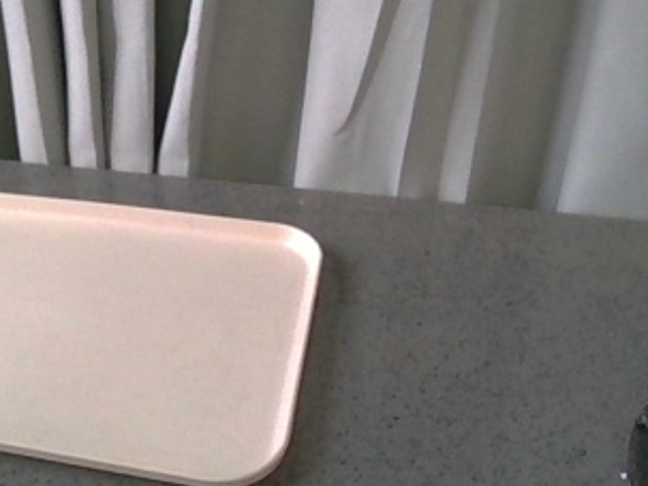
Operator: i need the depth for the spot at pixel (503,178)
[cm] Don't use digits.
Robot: Sixty-five centimetres
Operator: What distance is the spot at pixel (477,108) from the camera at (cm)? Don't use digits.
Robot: Sixty centimetres
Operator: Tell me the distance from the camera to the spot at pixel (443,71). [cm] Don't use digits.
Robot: Fifty-eight centimetres
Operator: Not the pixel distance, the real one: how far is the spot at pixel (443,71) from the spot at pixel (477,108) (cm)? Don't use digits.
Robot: Four centimetres
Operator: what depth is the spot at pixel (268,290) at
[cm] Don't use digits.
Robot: Fifty-three centimetres
